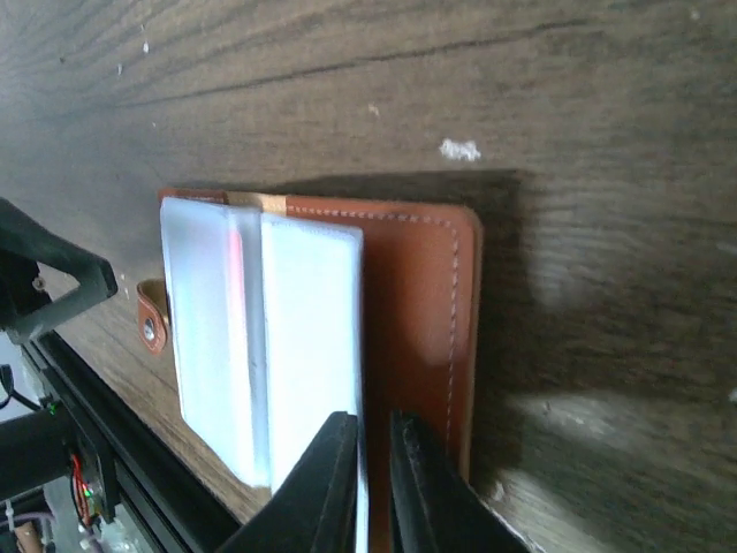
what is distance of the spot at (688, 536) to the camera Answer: 7.4 centimeters.
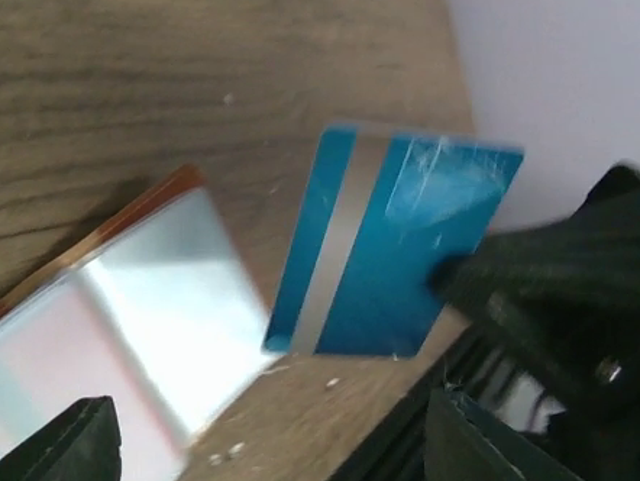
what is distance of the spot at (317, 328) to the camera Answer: 17.9 centimeters.
